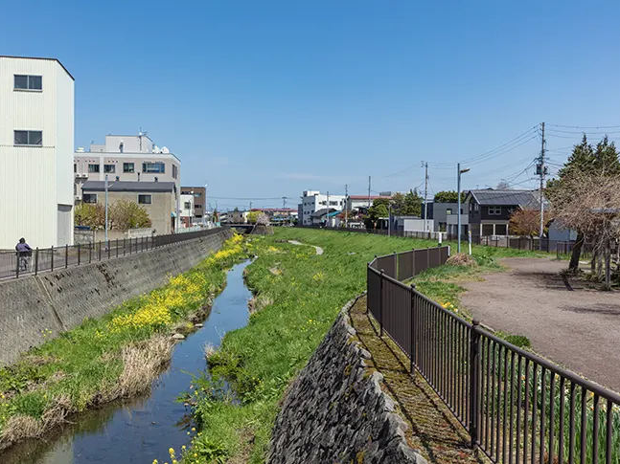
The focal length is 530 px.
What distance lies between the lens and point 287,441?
7874mm

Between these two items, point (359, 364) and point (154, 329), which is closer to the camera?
point (359, 364)

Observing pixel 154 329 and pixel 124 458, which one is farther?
pixel 154 329

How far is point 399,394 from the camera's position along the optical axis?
5.76 metres

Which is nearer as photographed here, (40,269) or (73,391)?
(73,391)

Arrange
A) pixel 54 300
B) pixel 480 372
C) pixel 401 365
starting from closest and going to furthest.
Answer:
pixel 480 372, pixel 401 365, pixel 54 300

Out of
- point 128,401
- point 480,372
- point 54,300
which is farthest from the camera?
point 54,300

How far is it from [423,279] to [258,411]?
982 cm

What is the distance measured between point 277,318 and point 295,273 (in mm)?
13089

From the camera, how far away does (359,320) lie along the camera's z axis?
1009 centimetres

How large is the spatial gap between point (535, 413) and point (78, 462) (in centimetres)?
870

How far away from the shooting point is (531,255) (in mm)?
30738

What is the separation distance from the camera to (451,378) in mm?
5258

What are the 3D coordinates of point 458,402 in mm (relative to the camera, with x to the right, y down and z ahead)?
(1406, 1616, 5035)

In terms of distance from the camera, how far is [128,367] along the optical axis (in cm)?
1289

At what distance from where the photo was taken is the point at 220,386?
40.9 feet

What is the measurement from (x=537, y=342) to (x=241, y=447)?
5.35 metres

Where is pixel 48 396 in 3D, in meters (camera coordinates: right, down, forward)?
(-5.36, 3.38, 10.88)

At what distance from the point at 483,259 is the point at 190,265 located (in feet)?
77.6

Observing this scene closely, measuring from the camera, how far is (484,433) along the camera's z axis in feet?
15.1

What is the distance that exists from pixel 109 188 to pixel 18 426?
196ft

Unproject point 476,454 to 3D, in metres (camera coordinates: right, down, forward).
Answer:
(1.37, 1.84, 4.38)

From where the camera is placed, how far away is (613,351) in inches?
333
